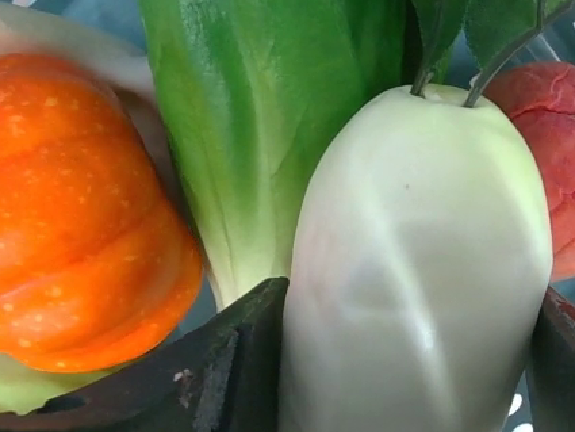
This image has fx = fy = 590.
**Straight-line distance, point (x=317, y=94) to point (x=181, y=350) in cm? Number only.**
6

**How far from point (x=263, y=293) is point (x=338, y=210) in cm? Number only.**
4

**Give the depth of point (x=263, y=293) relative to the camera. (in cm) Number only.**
13

